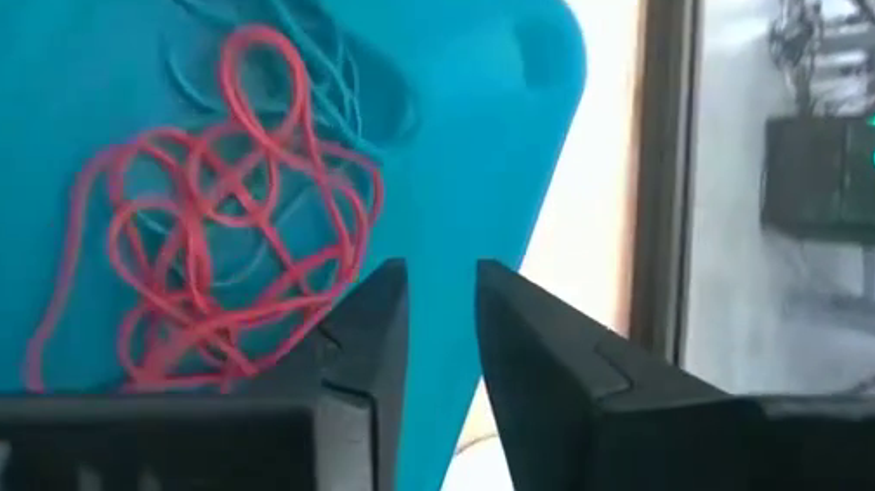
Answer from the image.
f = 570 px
The teal bin near (18, 84) lies roughly 10.7 cm from the fingertips.
